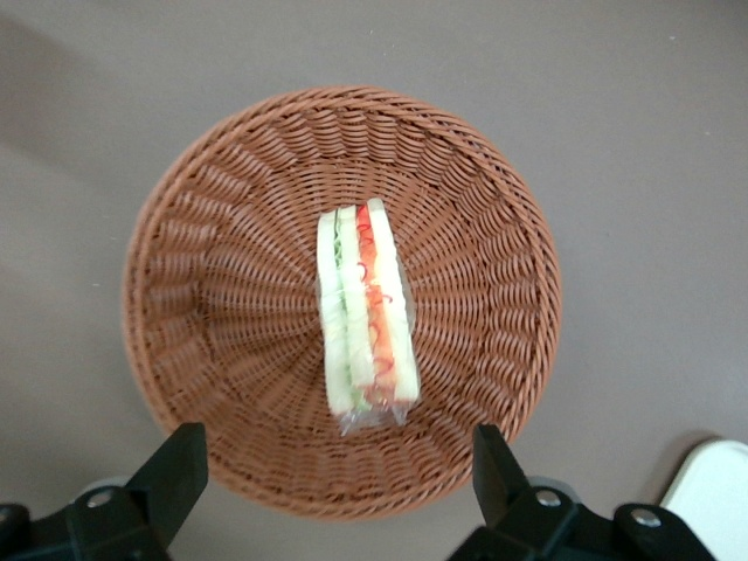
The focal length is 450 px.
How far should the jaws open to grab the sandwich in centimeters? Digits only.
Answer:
4.9
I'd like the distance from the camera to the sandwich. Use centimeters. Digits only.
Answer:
25.0
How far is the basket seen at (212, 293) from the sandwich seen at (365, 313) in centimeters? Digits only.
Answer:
14.7
